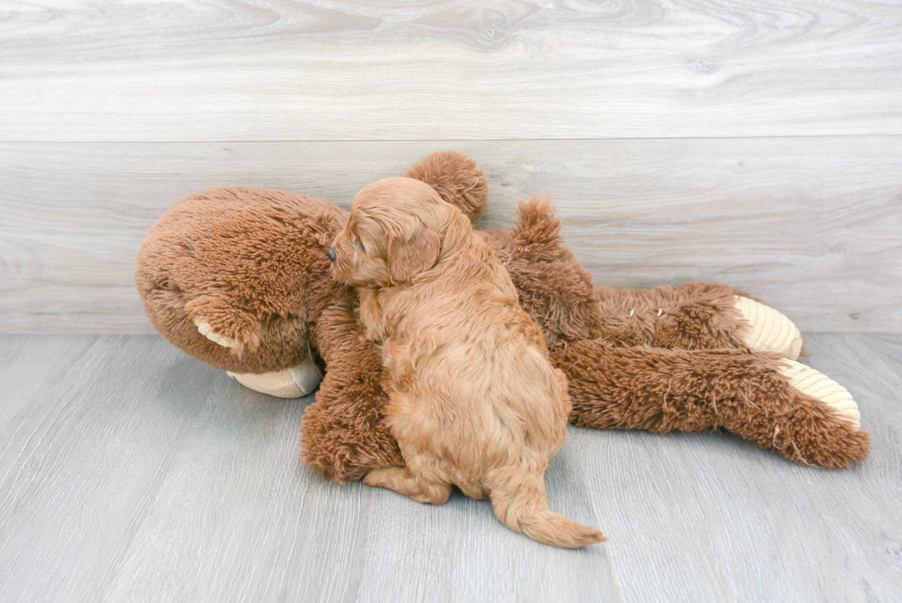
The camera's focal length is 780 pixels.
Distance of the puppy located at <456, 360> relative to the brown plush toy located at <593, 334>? 19.6 centimeters
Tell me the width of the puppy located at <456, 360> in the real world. Just about 11.8 centimeters.
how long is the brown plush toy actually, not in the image 61.1 centimeters end to end.
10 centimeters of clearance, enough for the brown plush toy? no
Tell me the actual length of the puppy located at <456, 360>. Roughly 28.5 centimeters at its longest.
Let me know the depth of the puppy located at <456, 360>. Roughly 55.7 centimeters.
